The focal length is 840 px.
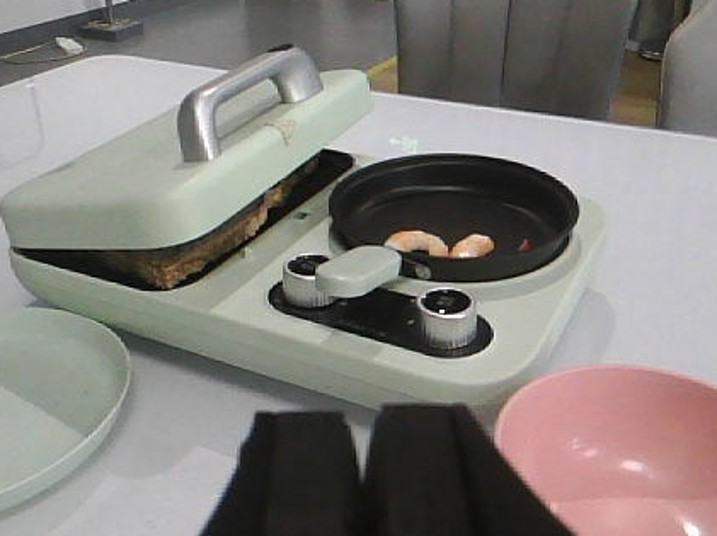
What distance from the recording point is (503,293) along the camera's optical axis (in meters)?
0.486

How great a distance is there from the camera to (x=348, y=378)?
0.447m

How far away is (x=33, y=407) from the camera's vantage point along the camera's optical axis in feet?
1.601

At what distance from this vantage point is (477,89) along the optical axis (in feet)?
5.982

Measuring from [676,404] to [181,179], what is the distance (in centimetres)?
28.8

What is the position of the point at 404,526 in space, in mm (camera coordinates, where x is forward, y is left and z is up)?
(89, -5, -27)

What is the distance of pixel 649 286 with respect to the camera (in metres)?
0.610

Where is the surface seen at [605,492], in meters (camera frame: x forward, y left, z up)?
(0.412, -0.119, -0.108)

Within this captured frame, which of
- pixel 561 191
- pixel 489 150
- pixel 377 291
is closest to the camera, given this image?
pixel 377 291

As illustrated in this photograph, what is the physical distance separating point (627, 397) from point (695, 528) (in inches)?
2.58

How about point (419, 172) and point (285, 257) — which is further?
point (419, 172)

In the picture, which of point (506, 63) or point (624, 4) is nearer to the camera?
point (624, 4)

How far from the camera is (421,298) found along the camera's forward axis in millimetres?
448

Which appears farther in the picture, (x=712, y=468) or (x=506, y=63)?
(x=506, y=63)

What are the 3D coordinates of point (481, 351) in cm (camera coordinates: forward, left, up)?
(43.7, -6.3, -4.3)

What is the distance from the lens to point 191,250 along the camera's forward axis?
505 mm

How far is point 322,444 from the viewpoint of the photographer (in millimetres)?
101

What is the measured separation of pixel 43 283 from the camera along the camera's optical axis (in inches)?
21.19

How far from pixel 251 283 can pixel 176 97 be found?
58.1 centimetres

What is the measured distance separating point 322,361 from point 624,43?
1.381 metres

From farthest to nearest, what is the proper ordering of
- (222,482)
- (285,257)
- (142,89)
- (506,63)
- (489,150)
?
(506,63), (142,89), (489,150), (285,257), (222,482)

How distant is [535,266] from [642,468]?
0.437 ft

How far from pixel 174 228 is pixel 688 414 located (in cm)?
28.6
